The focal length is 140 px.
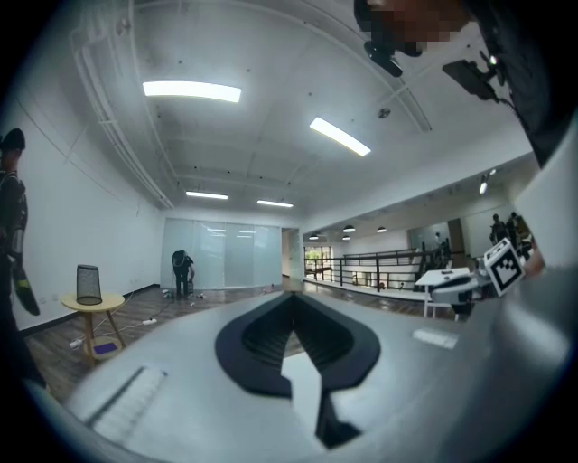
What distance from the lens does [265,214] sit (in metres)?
4.836

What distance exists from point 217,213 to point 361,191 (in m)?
4.286

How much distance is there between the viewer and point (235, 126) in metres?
2.148

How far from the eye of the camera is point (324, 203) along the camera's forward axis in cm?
433.8

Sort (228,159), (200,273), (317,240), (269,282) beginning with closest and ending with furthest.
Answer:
(228,159) < (200,273) < (269,282) < (317,240)

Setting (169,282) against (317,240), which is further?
(317,240)

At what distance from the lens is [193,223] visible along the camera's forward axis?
3730mm

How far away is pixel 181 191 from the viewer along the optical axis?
356.1 cm

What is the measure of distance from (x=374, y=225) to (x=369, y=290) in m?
2.847

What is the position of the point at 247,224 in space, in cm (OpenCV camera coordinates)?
(-144.0, -12.3, 449.8)

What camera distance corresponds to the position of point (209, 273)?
365.1cm

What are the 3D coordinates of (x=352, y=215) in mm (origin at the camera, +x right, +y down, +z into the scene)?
(1641, -329, 3341)

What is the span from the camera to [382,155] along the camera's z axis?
2528 millimetres

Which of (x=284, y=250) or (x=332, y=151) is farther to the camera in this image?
(x=284, y=250)

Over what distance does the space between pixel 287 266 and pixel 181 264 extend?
13.213ft

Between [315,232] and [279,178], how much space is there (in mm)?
2448

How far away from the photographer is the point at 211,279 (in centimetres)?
363.7
